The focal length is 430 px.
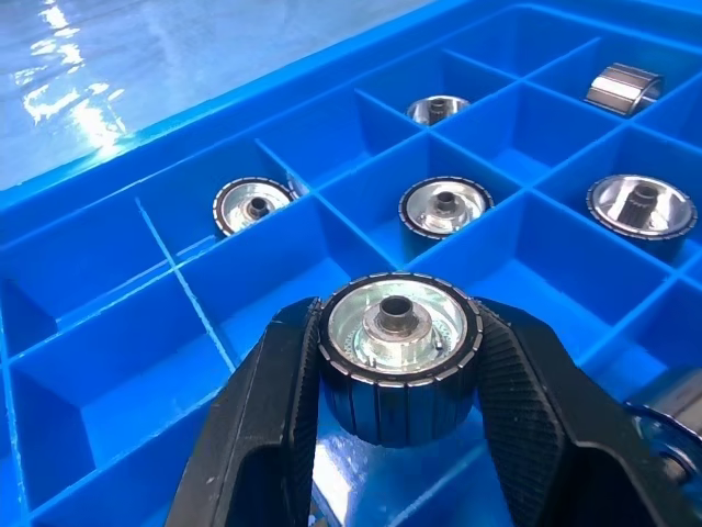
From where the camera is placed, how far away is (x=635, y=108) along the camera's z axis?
17.8 cm

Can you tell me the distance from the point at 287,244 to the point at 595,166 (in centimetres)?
12.1

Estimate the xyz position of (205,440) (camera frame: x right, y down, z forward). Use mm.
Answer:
(-20, 25, 61)

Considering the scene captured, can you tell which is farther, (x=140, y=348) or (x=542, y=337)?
(x=140, y=348)

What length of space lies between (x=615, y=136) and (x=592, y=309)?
6.6 cm

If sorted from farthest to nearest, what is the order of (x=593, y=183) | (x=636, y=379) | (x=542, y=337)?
1. (x=593, y=183)
2. (x=636, y=379)
3. (x=542, y=337)

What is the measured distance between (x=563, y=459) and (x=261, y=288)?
129 mm

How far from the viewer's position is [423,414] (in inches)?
3.22

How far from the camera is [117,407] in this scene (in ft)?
0.503

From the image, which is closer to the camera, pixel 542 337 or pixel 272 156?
pixel 542 337

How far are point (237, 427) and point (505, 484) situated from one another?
0.158 ft

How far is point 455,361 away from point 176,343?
0.116 m

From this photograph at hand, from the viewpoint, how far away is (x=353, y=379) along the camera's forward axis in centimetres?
8.0

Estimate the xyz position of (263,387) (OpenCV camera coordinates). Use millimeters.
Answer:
(-13, 19, 67)

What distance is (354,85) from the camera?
0.197m

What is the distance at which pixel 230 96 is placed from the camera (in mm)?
176

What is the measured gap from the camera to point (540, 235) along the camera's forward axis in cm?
15.8

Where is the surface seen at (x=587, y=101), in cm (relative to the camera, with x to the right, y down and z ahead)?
(10.8, -7.2, 19.3)

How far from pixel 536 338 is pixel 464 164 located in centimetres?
11.2

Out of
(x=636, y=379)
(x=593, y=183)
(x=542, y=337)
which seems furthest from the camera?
(x=593, y=183)

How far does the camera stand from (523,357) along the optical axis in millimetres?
71

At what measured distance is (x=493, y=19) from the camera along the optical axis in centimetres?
21.3
